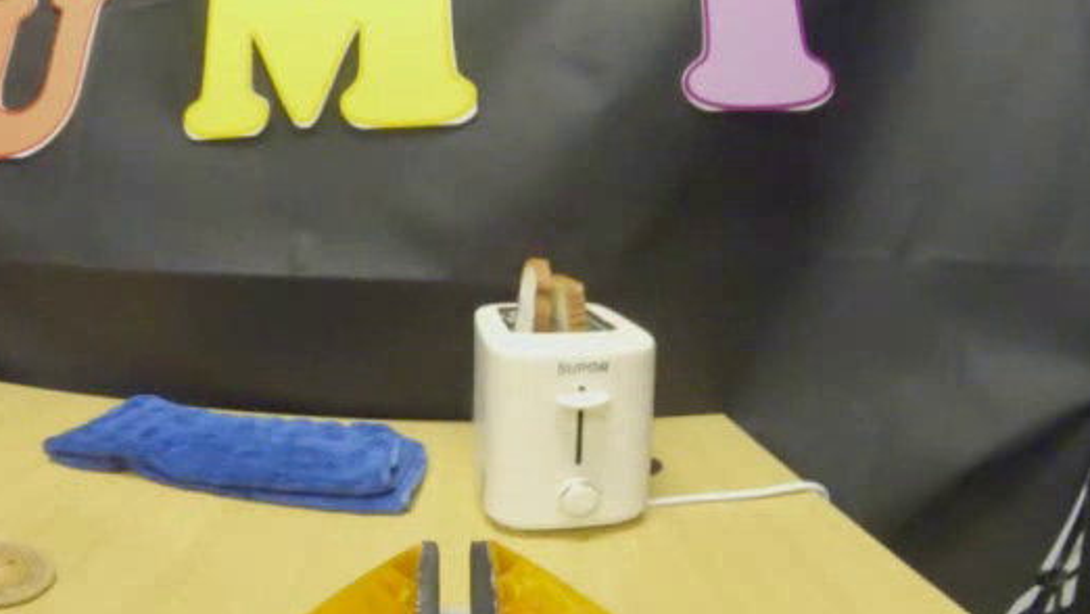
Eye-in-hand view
Set the gripper width for the toaster: how wide is it? 5.0 in
Which is nearer in depth, the toaster or the blue towel? the toaster
How far are the blue towel near (330, 466) and the toaster near (562, 383) from each other? 9.3 in
